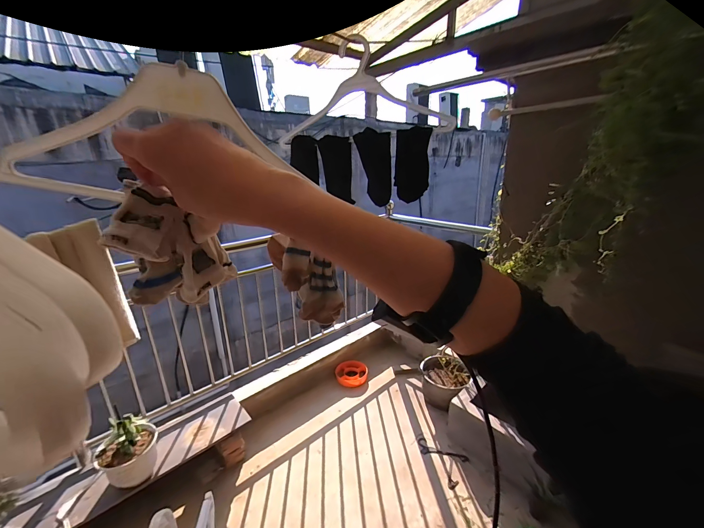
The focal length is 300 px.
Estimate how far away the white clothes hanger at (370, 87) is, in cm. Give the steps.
Edge pixels: (278, 141), (456, 126)
Physical size ≈ 37.5 cm
Apparent size = sqrt((456 - 278)^2 + (141 - 126)^2) = 179 px
Distance from the camera = focal length * physical size / apparent size = 300 * 37.5 / 179 = 62.8 cm
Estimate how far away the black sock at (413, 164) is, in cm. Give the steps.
Edge pixels: (415, 125), (411, 203)
Physical size ≈ 15.9 cm
Apparent size = sqrt((415 - 411)^2 + (203 - 125)^2) = 78 px
Distance from the camera = focal length * physical size / apparent size = 300 * 15.9 / 78 = 61.2 cm
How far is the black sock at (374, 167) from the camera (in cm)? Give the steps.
Edge pixels: (372, 128), (375, 205)
Physical size ≈ 16.5 cm
Apparent size = sqrt((375 - 372)^2 + (205 - 128)^2) = 77 px
Distance from the camera = focal length * physical size / apparent size = 300 * 16.5 / 77 = 64.3 cm
